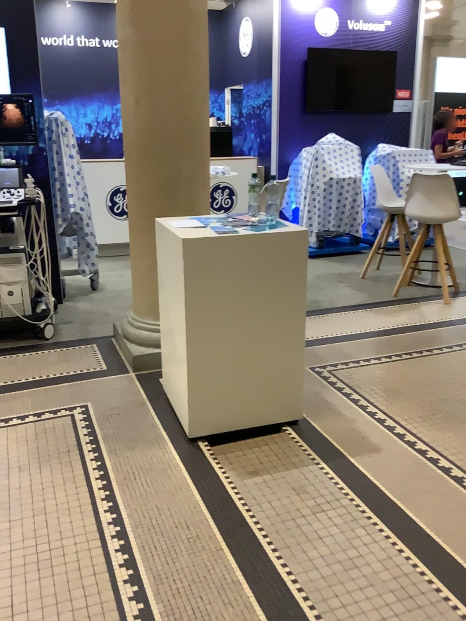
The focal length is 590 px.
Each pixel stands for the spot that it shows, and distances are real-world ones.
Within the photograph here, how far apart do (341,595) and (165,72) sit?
276cm

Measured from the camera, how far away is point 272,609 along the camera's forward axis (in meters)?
1.82

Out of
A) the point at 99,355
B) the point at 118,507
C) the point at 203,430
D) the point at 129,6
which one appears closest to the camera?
the point at 118,507

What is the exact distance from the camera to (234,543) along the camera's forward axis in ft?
6.96

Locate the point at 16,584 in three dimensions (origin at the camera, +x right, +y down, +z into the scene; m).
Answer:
(-0.71, 0.90, 1.92)

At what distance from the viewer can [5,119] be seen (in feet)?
13.1

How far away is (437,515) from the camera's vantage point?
226 cm

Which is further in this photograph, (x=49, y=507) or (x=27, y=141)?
(x=27, y=141)

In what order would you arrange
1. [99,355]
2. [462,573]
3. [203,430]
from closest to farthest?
[462,573], [203,430], [99,355]

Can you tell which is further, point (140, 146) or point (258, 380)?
point (140, 146)

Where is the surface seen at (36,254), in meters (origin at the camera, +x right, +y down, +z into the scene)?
(-1.39, -0.40, 4.11)

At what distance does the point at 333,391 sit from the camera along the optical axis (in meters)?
3.32

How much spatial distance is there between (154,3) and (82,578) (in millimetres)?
2832

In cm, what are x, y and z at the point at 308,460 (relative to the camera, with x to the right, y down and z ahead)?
(34, 67, 265)

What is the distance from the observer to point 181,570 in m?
1.99

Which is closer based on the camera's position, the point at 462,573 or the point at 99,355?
the point at 462,573

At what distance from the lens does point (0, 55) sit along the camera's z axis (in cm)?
426

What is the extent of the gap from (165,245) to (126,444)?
3.17ft

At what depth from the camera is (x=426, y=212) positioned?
484cm

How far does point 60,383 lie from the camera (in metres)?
3.44

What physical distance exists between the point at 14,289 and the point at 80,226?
3.06 ft

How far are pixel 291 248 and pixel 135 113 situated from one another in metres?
1.33

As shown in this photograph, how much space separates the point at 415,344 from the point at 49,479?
8.41 ft
